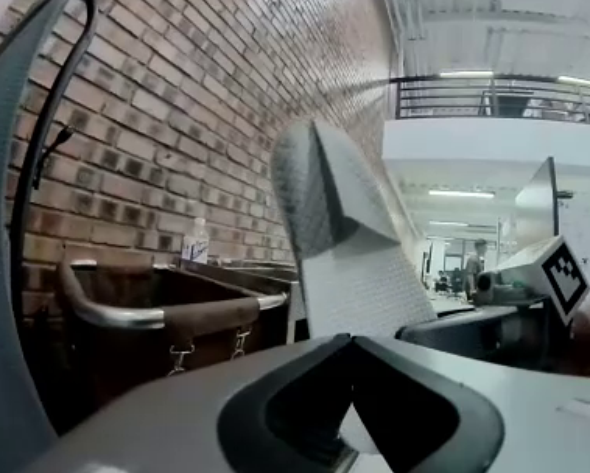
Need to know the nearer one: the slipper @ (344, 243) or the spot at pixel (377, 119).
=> The slipper @ (344, 243).
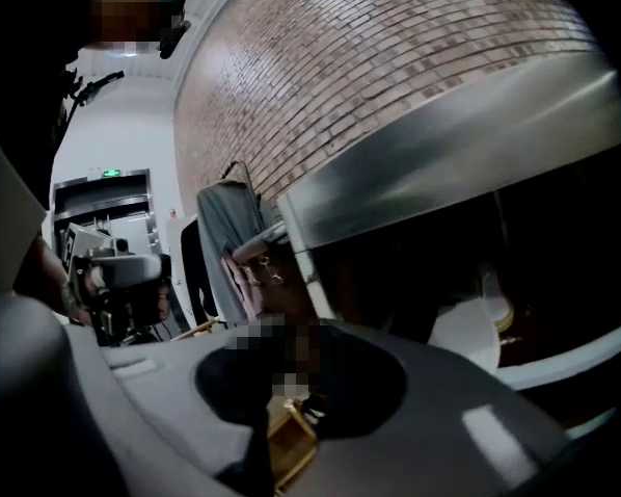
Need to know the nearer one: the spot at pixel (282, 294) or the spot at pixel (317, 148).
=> The spot at pixel (282, 294).
